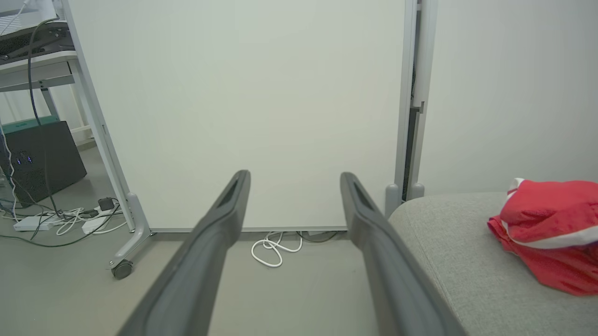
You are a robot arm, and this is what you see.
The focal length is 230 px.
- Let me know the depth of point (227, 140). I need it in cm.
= 74.8
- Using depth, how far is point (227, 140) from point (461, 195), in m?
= 0.651
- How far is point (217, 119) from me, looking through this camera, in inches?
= 28.5
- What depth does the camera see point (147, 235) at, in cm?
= 90.6
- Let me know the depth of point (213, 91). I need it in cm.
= 69.2
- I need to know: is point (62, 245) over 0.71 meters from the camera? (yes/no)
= Yes
